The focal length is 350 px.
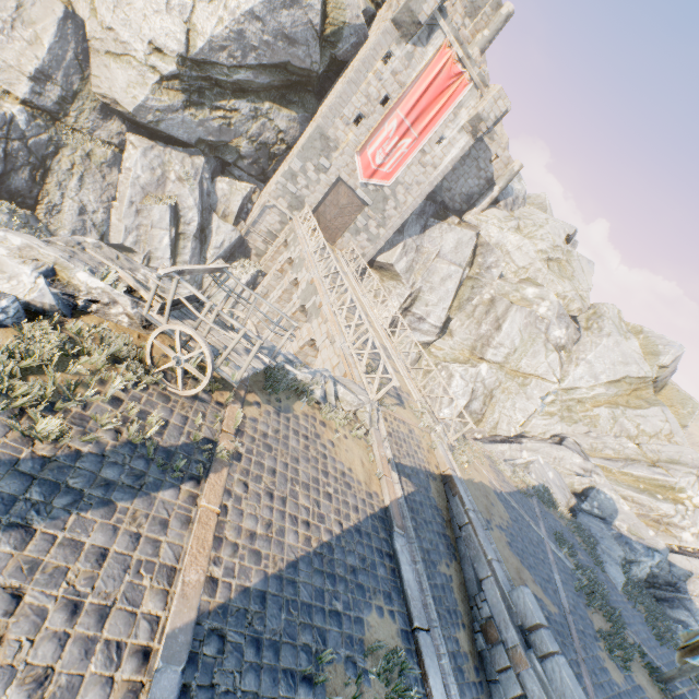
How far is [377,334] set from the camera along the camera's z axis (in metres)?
17.3

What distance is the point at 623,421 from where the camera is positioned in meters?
25.7

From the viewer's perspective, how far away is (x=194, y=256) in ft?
72.5

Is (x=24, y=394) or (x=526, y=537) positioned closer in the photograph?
(x=24, y=394)

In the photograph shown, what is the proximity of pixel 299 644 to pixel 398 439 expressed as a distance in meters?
6.95

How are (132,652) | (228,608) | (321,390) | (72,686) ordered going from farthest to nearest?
(321,390) > (228,608) > (132,652) > (72,686)

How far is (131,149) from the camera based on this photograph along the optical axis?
19.6 meters

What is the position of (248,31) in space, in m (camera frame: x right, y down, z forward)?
(-5.25, -16.55, 18.17)

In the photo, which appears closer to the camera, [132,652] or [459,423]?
[132,652]

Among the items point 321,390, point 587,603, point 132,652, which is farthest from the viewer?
point 587,603

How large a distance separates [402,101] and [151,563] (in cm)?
2594

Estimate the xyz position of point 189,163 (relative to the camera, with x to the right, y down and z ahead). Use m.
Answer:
(-9.61, -11.19, 21.00)

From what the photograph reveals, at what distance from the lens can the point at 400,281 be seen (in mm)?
29016

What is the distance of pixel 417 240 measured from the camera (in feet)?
95.7

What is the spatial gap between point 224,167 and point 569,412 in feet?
98.7

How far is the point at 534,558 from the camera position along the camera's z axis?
1138 cm

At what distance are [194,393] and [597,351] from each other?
29903 mm

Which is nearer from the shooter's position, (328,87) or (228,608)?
(228,608)

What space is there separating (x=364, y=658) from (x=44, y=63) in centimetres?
2589

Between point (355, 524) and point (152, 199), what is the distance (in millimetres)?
21373

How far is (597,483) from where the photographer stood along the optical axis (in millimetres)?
20938

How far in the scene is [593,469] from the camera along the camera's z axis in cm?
2167

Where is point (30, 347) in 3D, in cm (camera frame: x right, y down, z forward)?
(-414, -2, 453)
